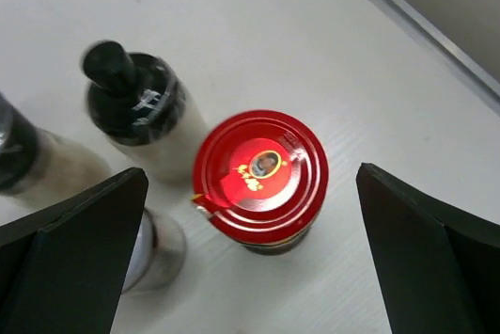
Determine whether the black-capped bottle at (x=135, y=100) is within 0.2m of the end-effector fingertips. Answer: yes
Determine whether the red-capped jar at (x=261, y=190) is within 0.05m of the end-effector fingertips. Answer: yes
